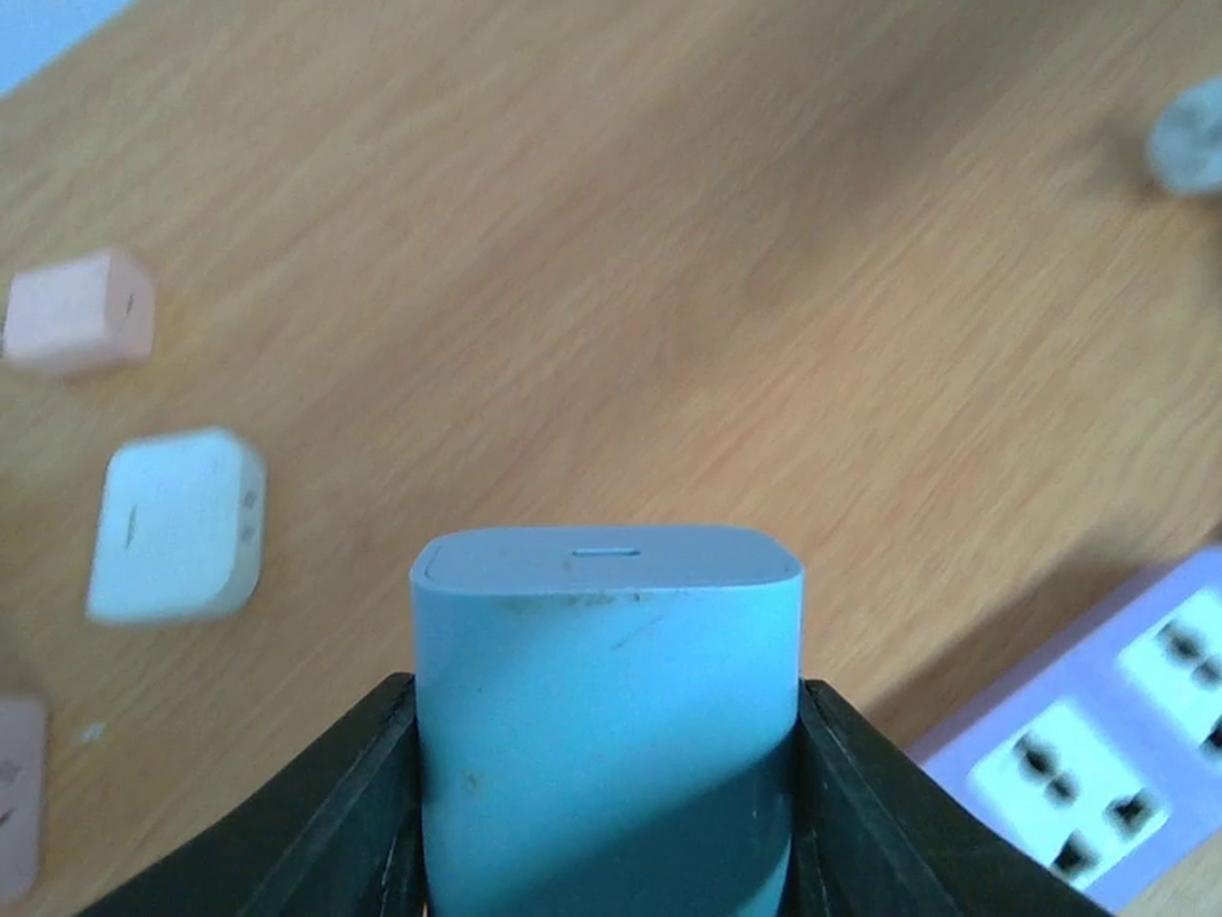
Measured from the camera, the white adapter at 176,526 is 0.256 m away.
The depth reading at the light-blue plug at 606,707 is 0.073 m.
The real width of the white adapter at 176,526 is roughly 0.056 m.
